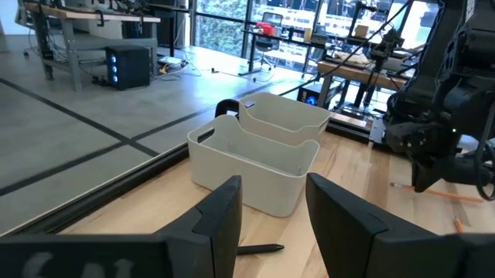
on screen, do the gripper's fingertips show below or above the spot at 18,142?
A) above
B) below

B

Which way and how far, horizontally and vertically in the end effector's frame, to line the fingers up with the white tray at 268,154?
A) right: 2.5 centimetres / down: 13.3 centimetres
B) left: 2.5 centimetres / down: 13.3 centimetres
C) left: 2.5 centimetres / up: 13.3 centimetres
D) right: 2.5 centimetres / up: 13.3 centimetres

A

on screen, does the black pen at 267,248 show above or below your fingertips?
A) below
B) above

A

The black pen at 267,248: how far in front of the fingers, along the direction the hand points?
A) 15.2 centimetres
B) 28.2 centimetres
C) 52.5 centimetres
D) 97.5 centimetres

A

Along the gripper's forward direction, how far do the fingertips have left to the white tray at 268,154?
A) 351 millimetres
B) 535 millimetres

A

